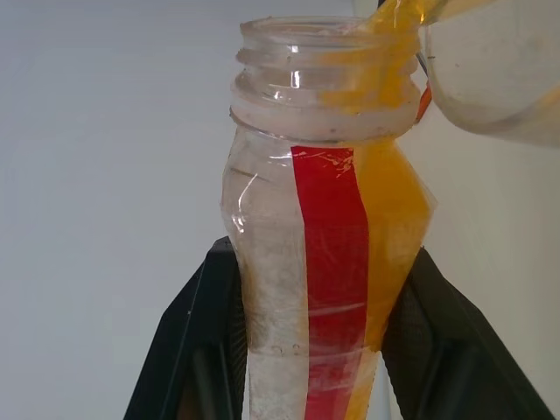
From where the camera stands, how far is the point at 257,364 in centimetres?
8.7

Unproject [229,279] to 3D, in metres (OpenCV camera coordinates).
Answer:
(-0.010, 0.014, 0.070)

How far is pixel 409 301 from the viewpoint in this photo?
0.07 metres

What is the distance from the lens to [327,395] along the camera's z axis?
0.08m

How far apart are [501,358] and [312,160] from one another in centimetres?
5.0

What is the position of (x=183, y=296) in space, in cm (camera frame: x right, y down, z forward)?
(-1.9, 1.7, 6.8)

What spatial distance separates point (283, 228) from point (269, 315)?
0.03 metres

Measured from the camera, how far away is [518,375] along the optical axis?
0.06 metres

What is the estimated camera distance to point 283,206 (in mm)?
62

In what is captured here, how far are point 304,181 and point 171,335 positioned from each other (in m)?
0.04

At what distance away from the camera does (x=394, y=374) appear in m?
0.08

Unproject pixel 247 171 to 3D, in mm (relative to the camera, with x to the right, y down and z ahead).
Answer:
(-6, -8, 68)

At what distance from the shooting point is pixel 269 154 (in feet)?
0.22

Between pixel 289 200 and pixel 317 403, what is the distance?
0.185ft

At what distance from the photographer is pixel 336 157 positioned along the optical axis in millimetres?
64

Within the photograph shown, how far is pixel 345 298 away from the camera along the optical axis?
66 millimetres
